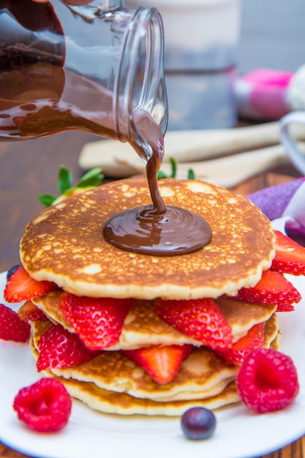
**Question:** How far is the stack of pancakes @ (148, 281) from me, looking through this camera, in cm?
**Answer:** 36.1 centimeters.

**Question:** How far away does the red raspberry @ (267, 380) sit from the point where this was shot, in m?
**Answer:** 0.359 meters.

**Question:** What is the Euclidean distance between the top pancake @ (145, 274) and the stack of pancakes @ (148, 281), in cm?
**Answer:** 0.6 centimeters.

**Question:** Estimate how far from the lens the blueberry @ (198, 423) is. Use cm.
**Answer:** 34.1 centimeters.

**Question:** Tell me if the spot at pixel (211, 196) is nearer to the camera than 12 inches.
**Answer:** No.

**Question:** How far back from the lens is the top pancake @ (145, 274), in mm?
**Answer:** 366 millimeters.

